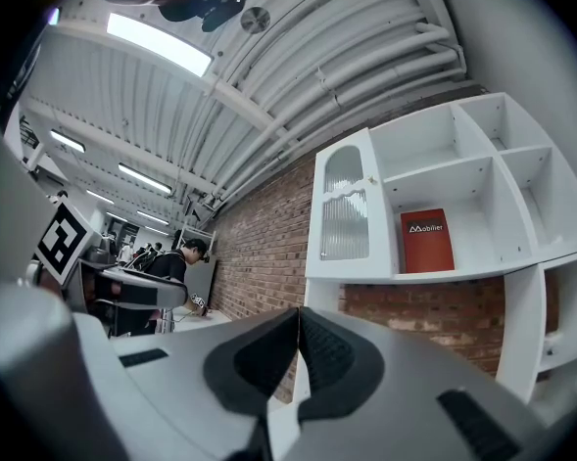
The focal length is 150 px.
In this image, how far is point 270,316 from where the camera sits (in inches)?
3.52

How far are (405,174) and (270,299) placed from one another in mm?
1151

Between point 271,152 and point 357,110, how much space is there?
3.045 ft

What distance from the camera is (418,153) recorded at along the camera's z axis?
0.539m

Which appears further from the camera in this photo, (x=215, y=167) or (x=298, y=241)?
(x=215, y=167)

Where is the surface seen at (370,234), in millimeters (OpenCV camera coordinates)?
(245, 11, 402)

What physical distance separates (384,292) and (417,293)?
0.147m

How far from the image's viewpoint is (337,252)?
47.0 centimetres

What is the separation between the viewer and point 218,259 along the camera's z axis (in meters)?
2.342

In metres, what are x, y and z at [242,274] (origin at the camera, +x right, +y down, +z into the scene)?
(-0.517, 0.488, 1.580)

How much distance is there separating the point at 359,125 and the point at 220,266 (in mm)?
2497

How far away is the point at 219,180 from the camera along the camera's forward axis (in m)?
2.758

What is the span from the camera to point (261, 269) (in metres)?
1.340

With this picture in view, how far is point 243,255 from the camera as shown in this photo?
1703mm

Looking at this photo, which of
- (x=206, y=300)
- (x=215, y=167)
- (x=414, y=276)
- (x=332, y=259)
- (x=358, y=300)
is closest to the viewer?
(x=414, y=276)

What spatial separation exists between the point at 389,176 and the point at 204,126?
2.222m

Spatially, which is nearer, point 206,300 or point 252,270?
point 252,270

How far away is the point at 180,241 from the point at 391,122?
9.934 feet

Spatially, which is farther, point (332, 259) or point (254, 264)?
point (254, 264)

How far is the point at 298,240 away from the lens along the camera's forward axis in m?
1.111

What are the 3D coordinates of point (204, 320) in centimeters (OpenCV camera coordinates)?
(-84.9, 88.3, 123.0)

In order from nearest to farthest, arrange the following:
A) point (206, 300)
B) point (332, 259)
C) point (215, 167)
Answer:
point (332, 259), point (206, 300), point (215, 167)

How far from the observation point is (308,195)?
1216 mm
